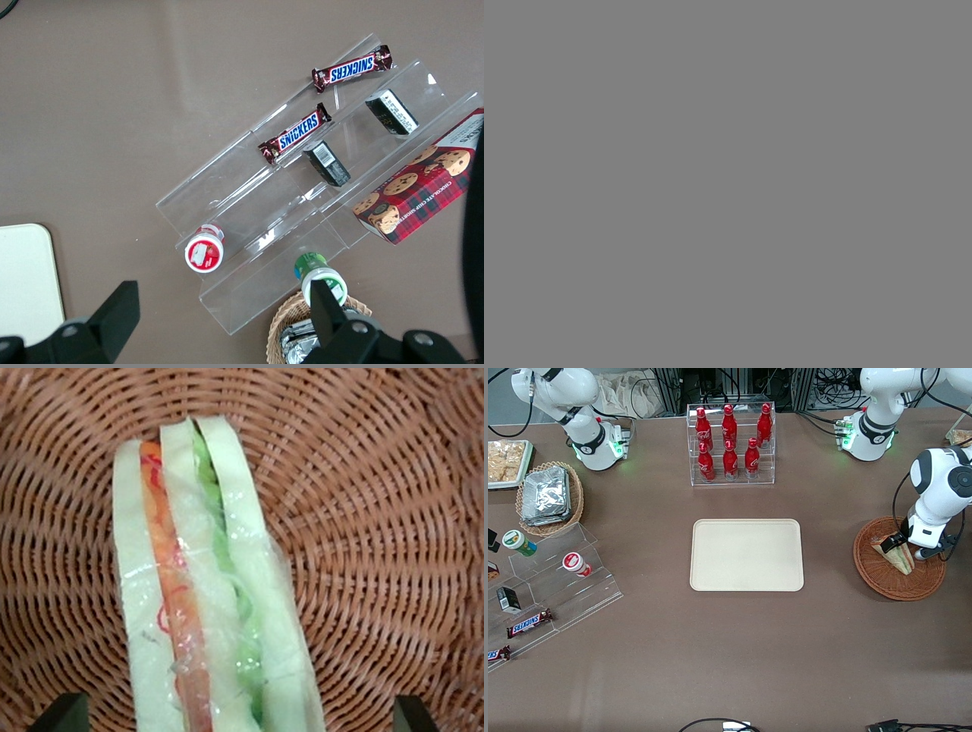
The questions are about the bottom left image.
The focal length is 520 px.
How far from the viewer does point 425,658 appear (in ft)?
0.738

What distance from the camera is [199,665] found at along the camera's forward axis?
0.476ft

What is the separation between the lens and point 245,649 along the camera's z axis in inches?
5.84

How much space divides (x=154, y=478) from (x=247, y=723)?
0.091 meters

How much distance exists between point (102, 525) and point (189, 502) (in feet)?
0.213

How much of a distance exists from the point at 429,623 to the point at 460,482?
6.2 cm

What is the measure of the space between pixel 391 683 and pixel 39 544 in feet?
0.544

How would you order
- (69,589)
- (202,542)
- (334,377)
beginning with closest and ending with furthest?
1. (202,542)
2. (334,377)
3. (69,589)

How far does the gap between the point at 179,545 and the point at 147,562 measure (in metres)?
0.011

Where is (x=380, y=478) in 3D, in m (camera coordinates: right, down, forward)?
(0.058, -0.030, 0.212)

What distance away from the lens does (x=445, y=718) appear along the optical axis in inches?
8.62

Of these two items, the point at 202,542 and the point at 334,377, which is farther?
the point at 334,377

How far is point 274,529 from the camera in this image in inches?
8.72

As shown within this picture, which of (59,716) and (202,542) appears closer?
(59,716)

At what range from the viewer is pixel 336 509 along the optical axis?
0.712 feet

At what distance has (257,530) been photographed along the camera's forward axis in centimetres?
17.1

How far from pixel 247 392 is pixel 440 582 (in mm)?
115

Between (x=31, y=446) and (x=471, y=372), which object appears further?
(x=31, y=446)

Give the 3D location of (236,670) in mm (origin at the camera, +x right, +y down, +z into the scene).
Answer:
(-1, 33, 144)

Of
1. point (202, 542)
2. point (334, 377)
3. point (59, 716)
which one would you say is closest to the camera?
point (59, 716)

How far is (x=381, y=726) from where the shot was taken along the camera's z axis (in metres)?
0.234

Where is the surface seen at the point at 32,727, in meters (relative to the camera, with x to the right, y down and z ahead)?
(-0.051, 0.044, 0.132)

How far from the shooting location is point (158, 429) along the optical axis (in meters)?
0.214
